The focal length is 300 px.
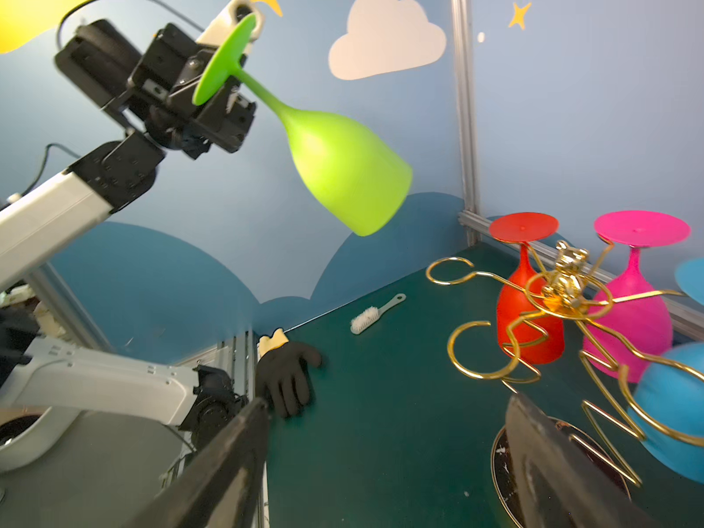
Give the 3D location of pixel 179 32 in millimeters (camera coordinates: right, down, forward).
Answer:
(-159, -202, 278)

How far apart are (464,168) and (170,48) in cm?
77.1

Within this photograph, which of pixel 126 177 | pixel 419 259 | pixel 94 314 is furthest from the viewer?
pixel 419 259

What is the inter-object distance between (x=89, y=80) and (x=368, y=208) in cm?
31.2

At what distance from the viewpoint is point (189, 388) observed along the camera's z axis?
0.479m

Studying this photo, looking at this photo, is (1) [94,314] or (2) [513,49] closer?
(2) [513,49]

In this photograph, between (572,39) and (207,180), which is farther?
(207,180)

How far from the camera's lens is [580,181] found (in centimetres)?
55.2

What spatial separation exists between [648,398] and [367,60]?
2.455ft

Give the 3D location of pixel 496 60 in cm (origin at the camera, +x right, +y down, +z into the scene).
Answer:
(34.0, -44.8, 63.8)

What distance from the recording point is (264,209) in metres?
0.746

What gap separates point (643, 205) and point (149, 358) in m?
1.109

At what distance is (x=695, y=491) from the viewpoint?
1.110 feet

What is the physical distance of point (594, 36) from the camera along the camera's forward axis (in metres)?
0.436

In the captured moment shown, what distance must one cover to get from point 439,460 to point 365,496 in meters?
0.117

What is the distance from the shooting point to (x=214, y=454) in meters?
0.077

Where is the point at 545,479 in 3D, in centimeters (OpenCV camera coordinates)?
(4.9, 5.0, 7.3)

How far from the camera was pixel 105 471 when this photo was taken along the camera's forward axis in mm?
613

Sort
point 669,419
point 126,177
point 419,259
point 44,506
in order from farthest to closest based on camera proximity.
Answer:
point 419,259 → point 44,506 → point 126,177 → point 669,419

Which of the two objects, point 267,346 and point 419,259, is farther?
point 419,259

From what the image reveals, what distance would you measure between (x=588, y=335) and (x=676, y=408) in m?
0.088

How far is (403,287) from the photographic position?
836 millimetres

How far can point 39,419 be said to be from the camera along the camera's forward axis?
2.170 ft
